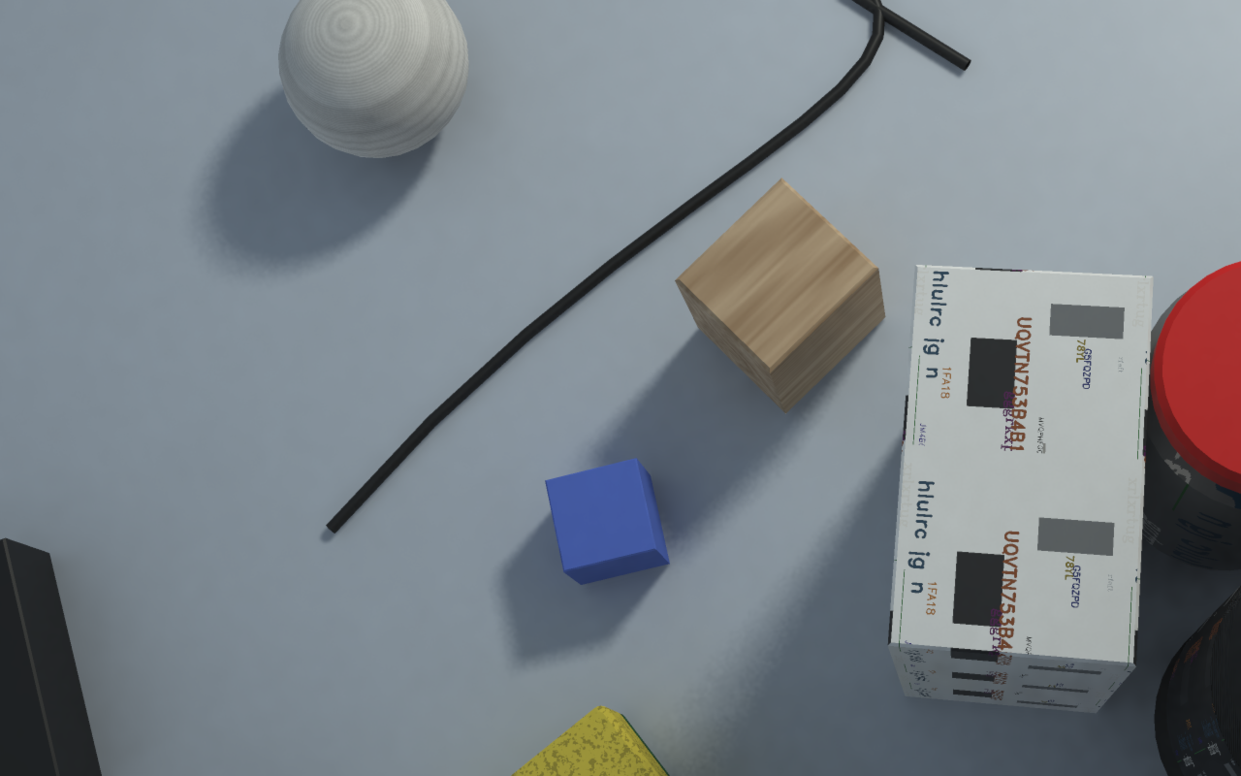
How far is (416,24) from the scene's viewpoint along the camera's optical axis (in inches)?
26.23

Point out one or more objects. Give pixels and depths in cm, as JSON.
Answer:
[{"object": "block", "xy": [783, 295], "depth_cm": 62.1}, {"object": "box", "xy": [1021, 487], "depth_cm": 49.9}]

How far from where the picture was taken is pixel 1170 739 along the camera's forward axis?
1.925 feet

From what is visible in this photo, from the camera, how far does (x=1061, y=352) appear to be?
0.505 m

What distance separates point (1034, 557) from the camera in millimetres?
494

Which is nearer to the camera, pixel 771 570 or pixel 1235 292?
pixel 1235 292

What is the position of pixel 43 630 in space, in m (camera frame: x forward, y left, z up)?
(0.677, 0.199, -0.083)

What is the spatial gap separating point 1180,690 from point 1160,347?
3.99 inches

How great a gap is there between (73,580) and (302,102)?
0.190 metres

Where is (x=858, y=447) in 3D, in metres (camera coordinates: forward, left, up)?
(0.666, -0.081, -0.020)

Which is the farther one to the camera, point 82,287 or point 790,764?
point 82,287

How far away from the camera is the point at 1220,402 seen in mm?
518

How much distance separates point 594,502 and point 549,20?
0.190 meters

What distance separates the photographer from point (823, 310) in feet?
2.026

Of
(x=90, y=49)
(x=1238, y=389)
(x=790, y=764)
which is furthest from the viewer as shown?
(x=90, y=49)

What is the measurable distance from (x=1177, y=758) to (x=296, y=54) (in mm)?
366

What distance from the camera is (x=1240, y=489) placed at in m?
0.520

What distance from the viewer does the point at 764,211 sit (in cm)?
62.8
